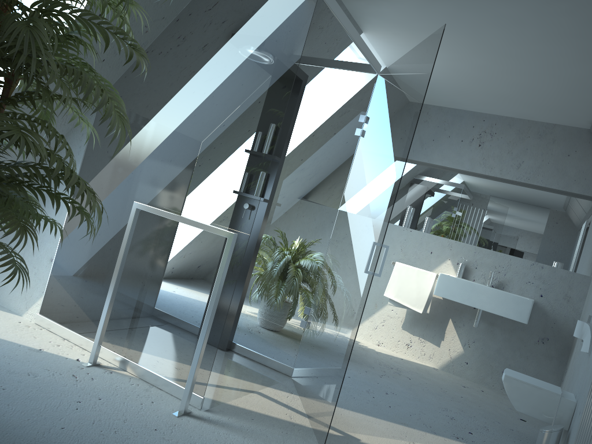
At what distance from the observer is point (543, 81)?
384 centimetres

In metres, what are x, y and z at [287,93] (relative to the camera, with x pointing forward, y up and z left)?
(2.44, 0.61, 0.04)

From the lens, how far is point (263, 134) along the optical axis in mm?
2476

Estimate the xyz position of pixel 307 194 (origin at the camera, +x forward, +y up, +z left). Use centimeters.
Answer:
(345, 18, -8)

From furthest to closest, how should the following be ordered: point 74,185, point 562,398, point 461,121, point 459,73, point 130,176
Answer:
1. point 461,121
2. point 459,73
3. point 562,398
4. point 130,176
5. point 74,185

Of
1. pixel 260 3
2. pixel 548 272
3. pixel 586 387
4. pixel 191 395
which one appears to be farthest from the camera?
pixel 548 272

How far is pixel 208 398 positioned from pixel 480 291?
2.76 m

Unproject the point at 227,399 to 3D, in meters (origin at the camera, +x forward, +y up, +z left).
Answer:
(2.67, -0.92, 0.36)

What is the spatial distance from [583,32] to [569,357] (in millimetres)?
2802

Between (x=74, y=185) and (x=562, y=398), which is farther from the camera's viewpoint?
(x=562, y=398)

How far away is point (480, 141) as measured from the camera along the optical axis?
4.98 metres

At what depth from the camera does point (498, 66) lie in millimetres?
3802

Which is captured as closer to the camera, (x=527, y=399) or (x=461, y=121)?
(x=527, y=399)

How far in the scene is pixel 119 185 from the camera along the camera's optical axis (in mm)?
2830

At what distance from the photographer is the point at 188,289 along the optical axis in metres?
2.55

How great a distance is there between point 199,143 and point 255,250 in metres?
1.10

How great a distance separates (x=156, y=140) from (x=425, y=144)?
10.6 ft

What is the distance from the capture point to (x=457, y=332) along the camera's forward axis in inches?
191

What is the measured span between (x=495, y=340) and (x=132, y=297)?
3.44 meters

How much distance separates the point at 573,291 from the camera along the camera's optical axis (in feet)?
14.7

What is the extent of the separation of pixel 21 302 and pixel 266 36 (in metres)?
2.10

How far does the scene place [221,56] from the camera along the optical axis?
8.65 ft

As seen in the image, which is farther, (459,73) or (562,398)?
(459,73)
